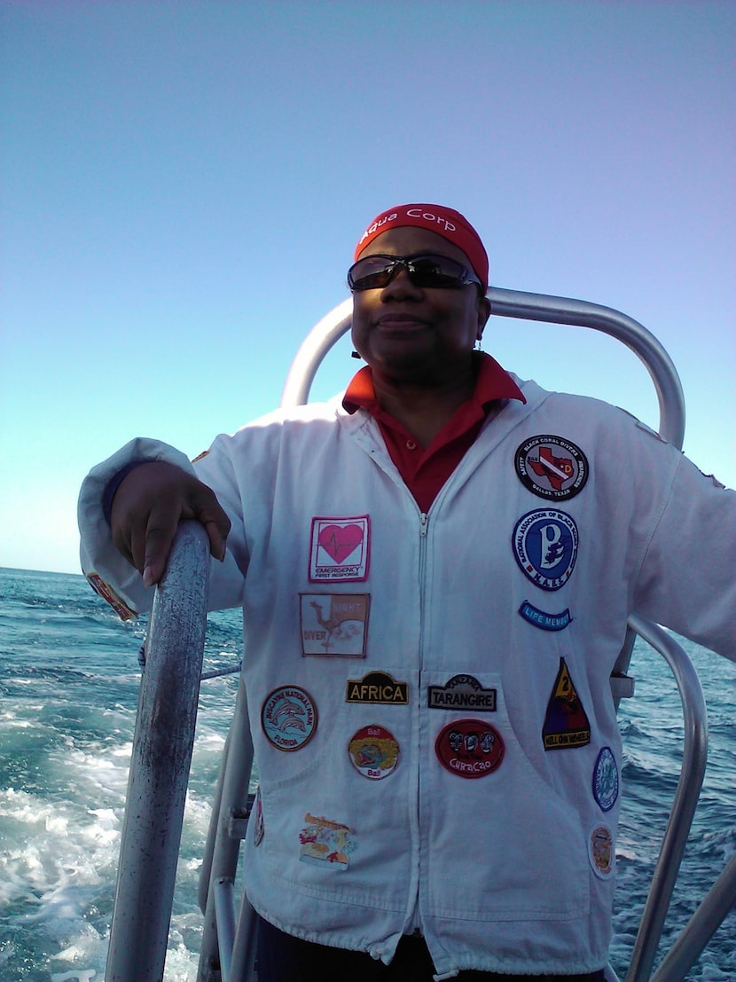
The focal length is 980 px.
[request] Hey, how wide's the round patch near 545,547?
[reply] 7.9 cm.
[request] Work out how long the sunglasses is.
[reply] 14.1 cm.
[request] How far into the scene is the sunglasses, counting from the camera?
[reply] 108.7 cm.
